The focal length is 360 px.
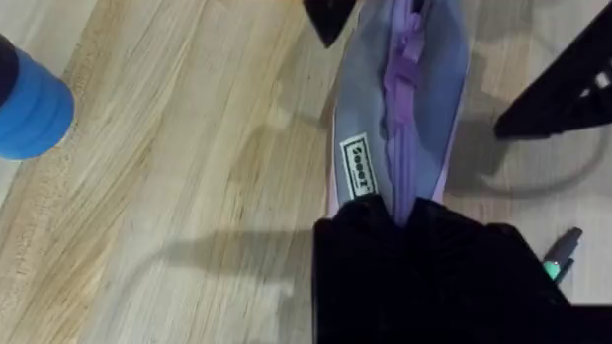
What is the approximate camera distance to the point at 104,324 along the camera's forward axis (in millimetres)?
242

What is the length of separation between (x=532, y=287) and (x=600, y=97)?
9.3 cm

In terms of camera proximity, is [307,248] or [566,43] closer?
[307,248]

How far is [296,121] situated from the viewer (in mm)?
282

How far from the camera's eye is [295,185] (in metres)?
0.27

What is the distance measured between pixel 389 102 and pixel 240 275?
0.15 metres

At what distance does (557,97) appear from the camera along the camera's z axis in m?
0.16

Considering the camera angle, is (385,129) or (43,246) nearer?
(385,129)

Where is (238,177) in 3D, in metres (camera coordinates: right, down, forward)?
(-0.050, 0.004, 0.270)

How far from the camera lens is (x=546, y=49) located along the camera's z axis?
300mm

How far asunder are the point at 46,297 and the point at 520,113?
31.2 centimetres

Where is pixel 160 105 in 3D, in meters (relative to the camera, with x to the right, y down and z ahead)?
(-0.115, -0.053, 0.286)

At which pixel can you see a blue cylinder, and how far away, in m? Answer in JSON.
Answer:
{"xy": [26, 99], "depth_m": 0.239}

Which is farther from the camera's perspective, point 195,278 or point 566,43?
point 566,43

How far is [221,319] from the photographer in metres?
0.24

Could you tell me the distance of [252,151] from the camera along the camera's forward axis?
27.5cm

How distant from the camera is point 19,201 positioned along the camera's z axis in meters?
0.27

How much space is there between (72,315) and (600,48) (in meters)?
0.32
